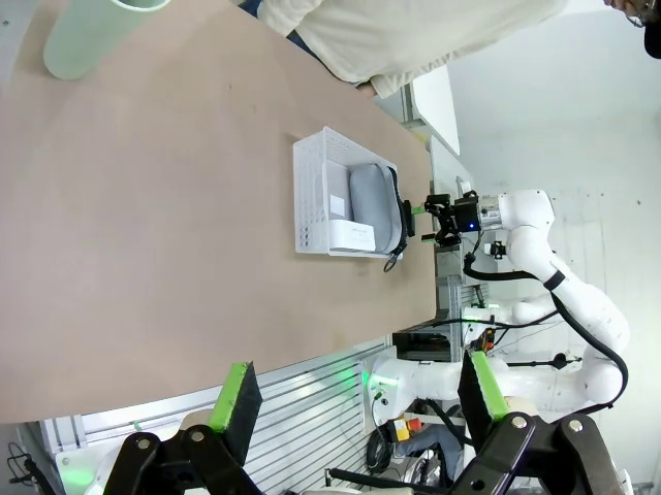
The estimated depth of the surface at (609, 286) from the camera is 267.8 centimetres.
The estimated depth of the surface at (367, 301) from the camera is 81.3 centimetres.
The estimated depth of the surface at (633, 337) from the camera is 247.7 centimetres.
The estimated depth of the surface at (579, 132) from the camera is 288.5 centimetres.
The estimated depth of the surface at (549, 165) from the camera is 310.3 centimetres.
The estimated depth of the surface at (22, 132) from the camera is 27.1 centimetres.
